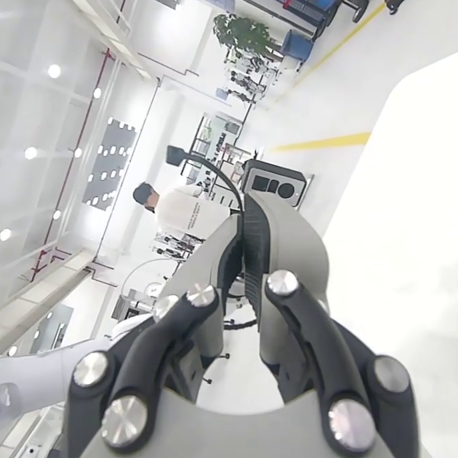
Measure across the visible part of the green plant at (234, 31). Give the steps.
Physical size ≈ 110.4 cm
Edges: (213, 26), (272, 41)
Size in pixels = √((272 - 213)² + (41 - 26)²) = 61 px
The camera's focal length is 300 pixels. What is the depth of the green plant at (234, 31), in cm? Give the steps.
Distance = focal length × physical size / size in pixels = 300 × 110.4 / 61 = 543.0 cm
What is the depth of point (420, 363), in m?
0.388
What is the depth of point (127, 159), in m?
7.195
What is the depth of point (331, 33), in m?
4.278
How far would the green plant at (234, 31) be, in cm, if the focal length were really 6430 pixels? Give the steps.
Distance = focal length × physical size / size in pixels = 6430 × 110.4 / 61 = 11637.2 cm
